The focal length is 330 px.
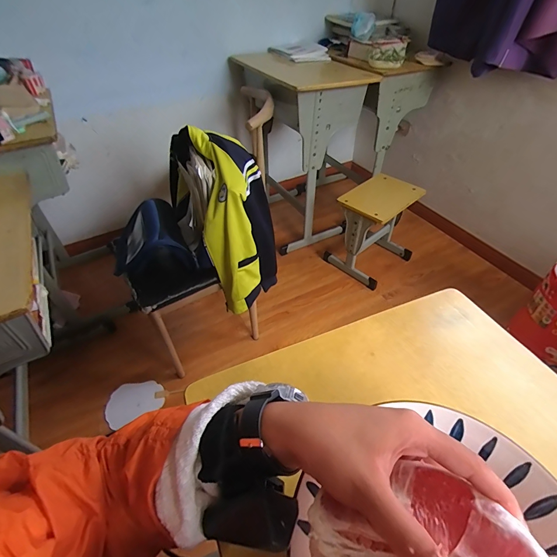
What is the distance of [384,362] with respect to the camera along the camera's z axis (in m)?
0.38

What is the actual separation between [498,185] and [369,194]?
2.082 ft

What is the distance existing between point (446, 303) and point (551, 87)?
1278 millimetres

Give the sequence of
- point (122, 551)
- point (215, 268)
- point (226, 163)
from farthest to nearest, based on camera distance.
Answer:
1. point (215, 268)
2. point (226, 163)
3. point (122, 551)

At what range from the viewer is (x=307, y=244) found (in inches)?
67.32

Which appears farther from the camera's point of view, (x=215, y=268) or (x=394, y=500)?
(x=215, y=268)

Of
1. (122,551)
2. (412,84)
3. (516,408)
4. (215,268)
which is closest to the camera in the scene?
(122,551)

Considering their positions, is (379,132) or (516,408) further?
(379,132)

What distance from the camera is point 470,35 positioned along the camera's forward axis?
4.068 ft

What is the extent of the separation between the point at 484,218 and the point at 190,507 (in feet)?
5.89

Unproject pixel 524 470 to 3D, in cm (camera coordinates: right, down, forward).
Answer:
(19.0, 14.9, 25.2)

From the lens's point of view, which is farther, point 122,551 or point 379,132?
point 379,132

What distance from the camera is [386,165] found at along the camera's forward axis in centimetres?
187.9

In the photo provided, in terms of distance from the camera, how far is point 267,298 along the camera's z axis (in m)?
1.47

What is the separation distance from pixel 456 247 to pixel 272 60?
1.28 m

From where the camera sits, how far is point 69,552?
0.23 meters

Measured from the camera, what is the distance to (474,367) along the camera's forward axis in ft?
1.24

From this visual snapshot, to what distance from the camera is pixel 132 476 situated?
0.803 ft

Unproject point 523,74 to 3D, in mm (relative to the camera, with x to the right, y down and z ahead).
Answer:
(905, -754, 1202)

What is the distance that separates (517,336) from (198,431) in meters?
1.28

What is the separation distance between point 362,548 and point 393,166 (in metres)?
1.95

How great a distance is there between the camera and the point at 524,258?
58.15 inches

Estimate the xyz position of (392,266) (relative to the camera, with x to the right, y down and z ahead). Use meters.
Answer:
(0.558, -0.058, 1.589)
